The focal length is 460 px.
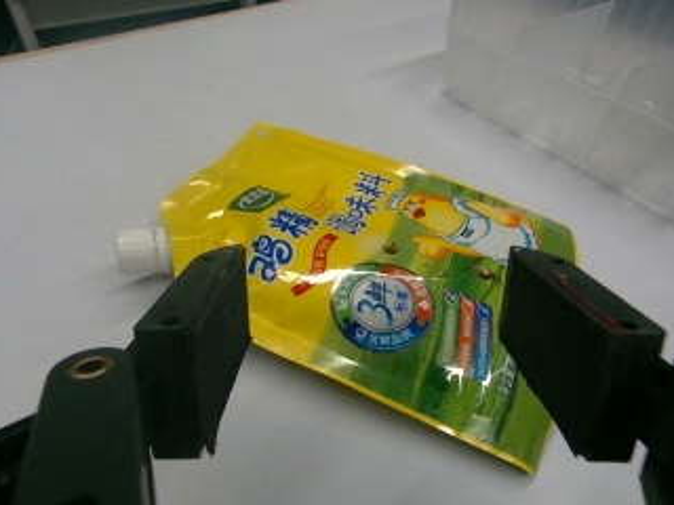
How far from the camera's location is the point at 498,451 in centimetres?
16.3

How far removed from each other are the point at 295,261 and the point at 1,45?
5.768ft

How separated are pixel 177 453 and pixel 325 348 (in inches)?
4.34

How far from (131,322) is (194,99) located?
19.5cm

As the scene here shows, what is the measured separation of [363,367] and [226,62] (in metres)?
0.30

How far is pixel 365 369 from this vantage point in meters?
0.18

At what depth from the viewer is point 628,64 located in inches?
14.31

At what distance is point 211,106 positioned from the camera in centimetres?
32.8

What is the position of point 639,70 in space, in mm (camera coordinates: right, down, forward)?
(182, -110, 276)

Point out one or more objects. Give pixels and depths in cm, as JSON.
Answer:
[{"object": "blue round badge", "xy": [382, 310], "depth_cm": 18.6}]

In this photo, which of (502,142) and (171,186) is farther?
(502,142)

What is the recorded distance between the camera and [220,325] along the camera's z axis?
8.1cm

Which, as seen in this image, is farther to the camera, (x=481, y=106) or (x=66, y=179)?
(x=481, y=106)

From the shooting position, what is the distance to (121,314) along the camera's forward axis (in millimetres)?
203

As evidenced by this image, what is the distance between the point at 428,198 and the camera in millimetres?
243

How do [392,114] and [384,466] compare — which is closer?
[384,466]

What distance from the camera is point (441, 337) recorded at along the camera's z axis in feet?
0.59

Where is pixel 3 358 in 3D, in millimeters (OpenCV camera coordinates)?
(-136, 43, 184)
